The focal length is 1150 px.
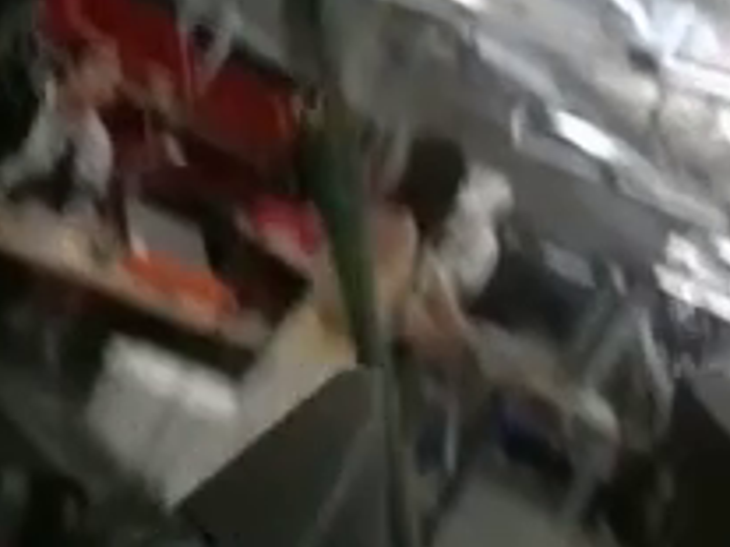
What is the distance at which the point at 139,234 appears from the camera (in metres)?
3.725

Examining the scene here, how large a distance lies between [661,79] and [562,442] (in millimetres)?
1779

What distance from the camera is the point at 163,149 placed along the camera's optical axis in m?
4.492

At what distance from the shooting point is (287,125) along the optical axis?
4890 millimetres

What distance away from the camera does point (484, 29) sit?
5.351m

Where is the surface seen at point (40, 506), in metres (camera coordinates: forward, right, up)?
(2.304, -0.637, -0.456)

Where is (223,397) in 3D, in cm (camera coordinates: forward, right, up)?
(296.9, -35.8, -31.3)

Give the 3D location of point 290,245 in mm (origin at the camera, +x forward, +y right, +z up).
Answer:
(4471, -283, 115)

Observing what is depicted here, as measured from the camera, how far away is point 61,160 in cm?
363.4

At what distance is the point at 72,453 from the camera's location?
2.465 m

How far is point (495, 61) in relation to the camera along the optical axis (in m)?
5.360

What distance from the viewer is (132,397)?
2816 mm

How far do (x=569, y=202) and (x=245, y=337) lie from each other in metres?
2.374

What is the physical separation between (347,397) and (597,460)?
17.987 feet

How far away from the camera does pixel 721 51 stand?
507.2 centimetres
